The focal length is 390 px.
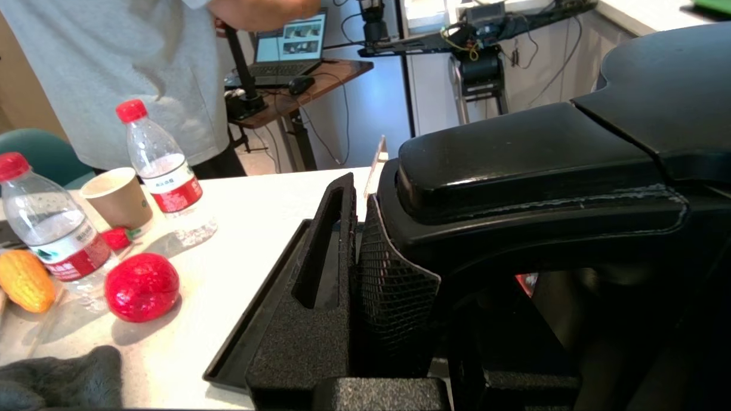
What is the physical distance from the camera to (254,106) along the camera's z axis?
46.06 inches

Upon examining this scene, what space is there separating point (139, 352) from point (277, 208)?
271 millimetres

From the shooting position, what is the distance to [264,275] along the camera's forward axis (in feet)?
1.61

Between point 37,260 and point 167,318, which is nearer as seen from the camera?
point 167,318

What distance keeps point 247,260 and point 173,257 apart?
0.402 ft

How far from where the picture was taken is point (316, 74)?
1.36 meters

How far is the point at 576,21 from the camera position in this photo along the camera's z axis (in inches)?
51.45

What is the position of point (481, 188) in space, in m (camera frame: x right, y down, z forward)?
(0.020, -0.003, 0.067)

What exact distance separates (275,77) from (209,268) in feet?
3.31

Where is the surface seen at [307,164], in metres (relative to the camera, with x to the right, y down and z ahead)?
(-0.244, -0.169, 1.617)

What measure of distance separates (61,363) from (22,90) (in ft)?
7.17

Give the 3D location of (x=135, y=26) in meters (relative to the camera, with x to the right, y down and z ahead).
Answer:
(-0.433, -0.336, 0.719)

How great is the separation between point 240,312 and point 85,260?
19.1cm

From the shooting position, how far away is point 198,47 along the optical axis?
0.81m

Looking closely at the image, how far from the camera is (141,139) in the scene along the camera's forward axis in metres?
0.49

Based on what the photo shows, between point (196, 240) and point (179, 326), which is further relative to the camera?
point (196, 240)

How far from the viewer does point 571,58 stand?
1.39m

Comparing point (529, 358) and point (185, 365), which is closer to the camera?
point (529, 358)

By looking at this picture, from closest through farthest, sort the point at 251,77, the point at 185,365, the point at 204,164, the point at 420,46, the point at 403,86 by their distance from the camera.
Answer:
the point at 185,365
the point at 204,164
the point at 251,77
the point at 420,46
the point at 403,86

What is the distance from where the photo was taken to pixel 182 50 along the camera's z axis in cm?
79.4

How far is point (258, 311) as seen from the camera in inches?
17.13

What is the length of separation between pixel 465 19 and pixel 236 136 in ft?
2.73

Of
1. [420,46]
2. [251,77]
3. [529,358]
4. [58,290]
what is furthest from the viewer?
[420,46]
